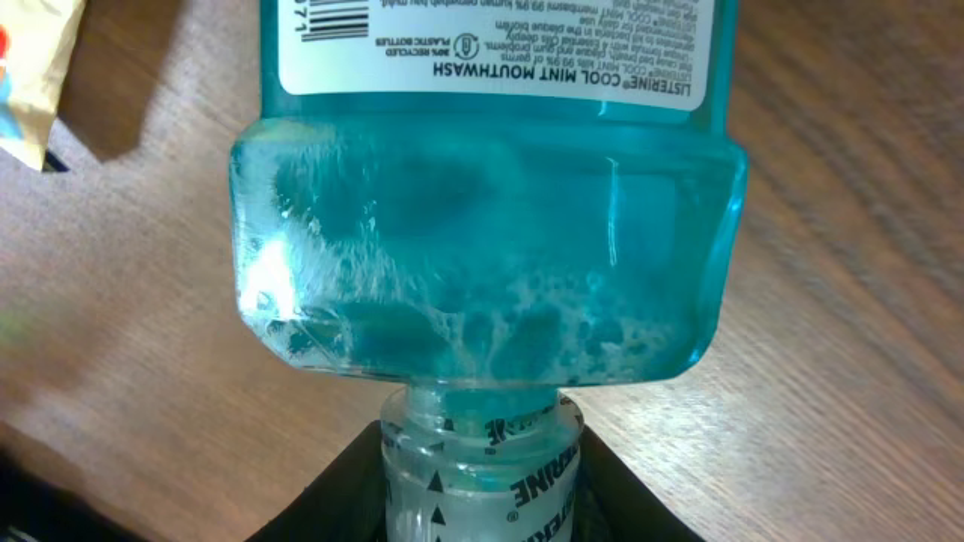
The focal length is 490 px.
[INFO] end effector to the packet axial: 6.0 cm
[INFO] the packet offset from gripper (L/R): 11.3 cm left
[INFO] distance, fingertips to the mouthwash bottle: 6.0 cm
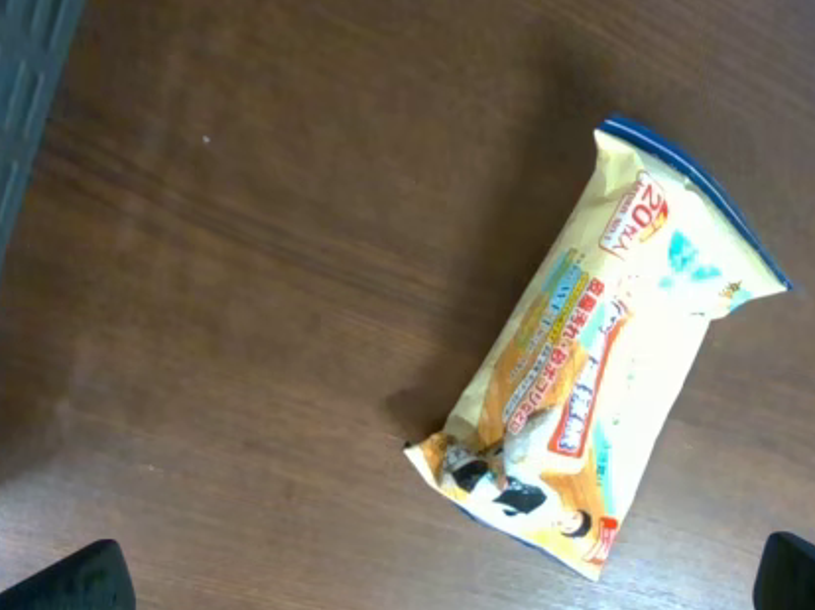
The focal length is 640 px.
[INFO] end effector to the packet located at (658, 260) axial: 22.5 cm
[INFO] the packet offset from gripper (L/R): 10.1 cm right
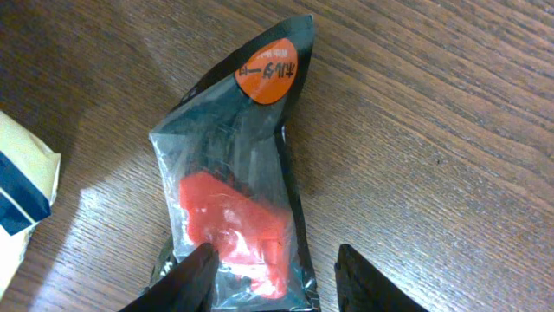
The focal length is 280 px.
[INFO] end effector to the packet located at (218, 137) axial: 1.4 cm
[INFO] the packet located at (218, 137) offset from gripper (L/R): 1.8 cm left
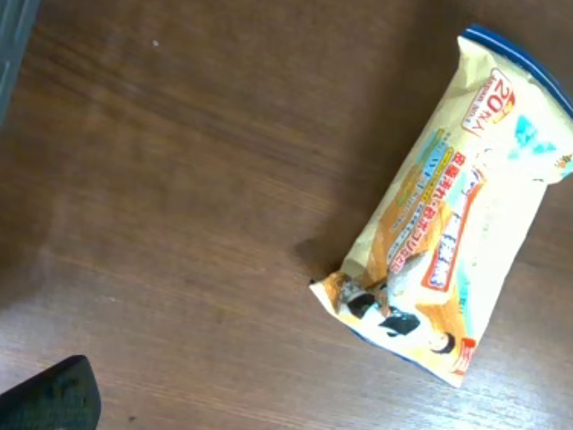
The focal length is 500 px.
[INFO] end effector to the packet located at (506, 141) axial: 22.3 cm
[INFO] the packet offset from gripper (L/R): 10.1 cm right
